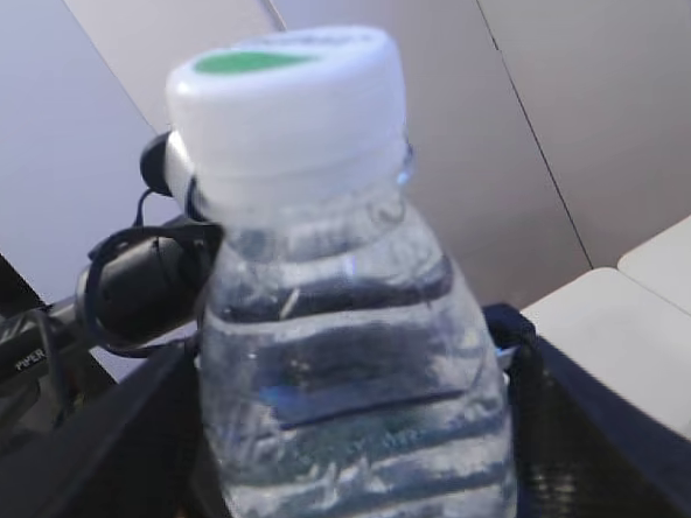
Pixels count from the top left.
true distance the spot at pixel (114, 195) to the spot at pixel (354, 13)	53.0 centimetres
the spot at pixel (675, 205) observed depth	129.5 centimetres
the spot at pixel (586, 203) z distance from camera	129.1 centimetres
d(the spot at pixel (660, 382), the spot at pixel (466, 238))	61.8 centimetres
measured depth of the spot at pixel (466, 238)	124.2 centimetres
